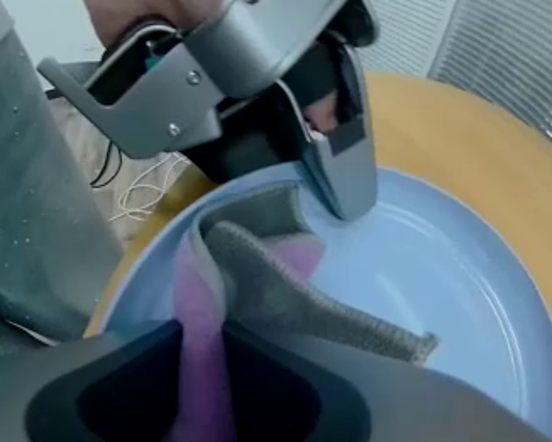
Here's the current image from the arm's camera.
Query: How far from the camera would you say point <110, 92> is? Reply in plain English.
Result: Approximately 7.7 cm.
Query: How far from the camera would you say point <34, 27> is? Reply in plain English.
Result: Approximately 94.1 cm.
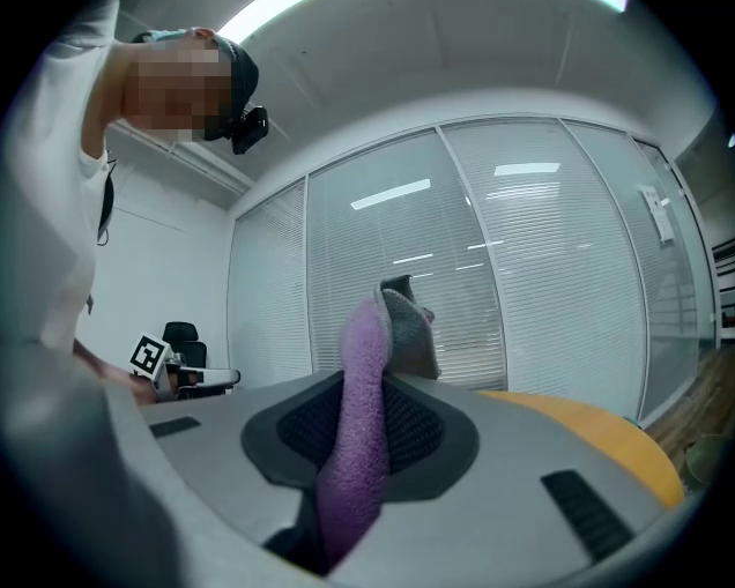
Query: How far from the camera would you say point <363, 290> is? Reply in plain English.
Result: Approximately 96.8 cm.
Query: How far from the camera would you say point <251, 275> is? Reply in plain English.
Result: Approximately 135.9 cm.
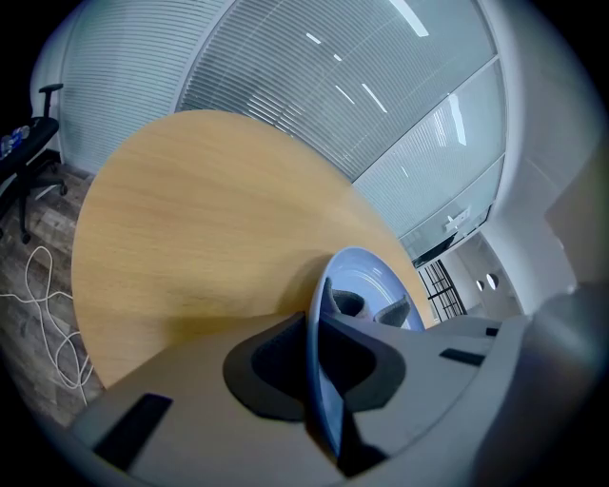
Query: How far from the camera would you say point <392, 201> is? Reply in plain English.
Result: Approximately 105.3 cm.
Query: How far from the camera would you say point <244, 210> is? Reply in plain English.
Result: Approximately 15.3 cm.
